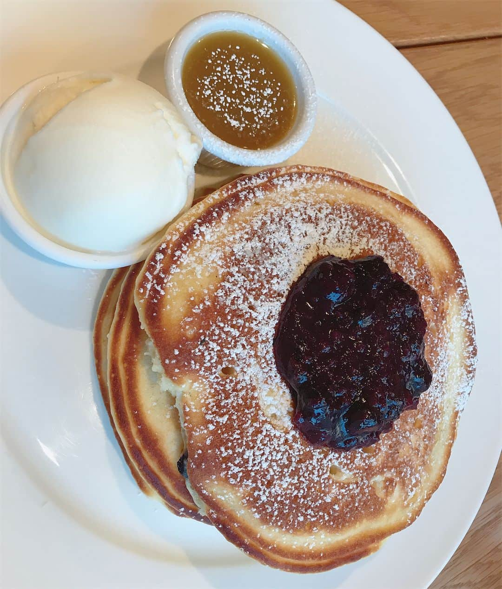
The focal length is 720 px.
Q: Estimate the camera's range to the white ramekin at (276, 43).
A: Approx. 26.1 cm.
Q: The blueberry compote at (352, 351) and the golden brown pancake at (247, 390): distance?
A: Approx. 3.7 cm.
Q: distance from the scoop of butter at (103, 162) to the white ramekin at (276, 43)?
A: Approx. 8.3 cm.
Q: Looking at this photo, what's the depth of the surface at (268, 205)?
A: Approx. 25.0 cm.
